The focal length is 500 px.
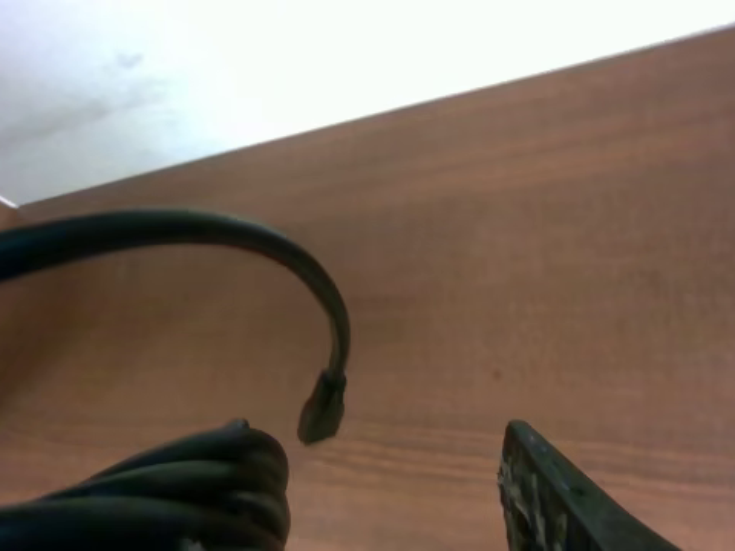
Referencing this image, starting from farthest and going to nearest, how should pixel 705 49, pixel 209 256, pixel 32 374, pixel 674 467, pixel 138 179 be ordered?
pixel 138 179
pixel 32 374
pixel 209 256
pixel 705 49
pixel 674 467

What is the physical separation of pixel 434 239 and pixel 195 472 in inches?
17.28

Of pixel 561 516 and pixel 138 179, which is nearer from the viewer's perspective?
pixel 561 516

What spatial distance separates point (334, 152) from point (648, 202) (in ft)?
1.190

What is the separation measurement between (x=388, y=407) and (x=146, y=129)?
543 mm

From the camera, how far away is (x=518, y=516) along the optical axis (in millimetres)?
82

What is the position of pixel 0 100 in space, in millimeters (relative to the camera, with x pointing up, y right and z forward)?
(246, -513, 702)

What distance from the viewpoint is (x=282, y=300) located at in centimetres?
54.9

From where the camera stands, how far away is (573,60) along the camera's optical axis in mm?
518

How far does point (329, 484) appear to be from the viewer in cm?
42.6

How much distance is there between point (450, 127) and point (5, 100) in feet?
2.042

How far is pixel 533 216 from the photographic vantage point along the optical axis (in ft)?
1.508

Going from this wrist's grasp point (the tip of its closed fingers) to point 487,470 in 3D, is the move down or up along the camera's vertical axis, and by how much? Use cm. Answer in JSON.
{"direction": "down", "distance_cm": 11.4}

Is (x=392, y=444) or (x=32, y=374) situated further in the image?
(x=32, y=374)

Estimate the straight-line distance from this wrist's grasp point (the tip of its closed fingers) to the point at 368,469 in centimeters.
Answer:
34.7

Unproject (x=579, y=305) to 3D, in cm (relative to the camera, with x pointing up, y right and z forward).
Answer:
(-2.4, 17.4, 40.3)

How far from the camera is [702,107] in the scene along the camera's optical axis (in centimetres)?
43.5

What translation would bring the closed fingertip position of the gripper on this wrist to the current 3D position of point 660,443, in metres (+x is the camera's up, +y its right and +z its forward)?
(-0.081, 0.200, 0.240)

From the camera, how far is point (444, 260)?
48.0cm

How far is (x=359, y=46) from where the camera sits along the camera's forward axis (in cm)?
54.3

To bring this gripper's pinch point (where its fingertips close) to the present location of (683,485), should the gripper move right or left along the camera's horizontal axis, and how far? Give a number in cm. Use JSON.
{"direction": "right", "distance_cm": 20.5}

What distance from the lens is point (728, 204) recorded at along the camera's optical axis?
38.8cm

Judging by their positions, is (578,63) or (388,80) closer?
(578,63)

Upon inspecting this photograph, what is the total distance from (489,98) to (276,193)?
28.3cm

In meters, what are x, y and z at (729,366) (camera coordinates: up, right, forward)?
(-0.063, 0.252, 0.337)

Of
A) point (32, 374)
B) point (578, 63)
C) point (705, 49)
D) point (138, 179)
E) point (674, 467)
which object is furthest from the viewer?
point (138, 179)

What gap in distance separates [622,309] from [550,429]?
11.1 cm
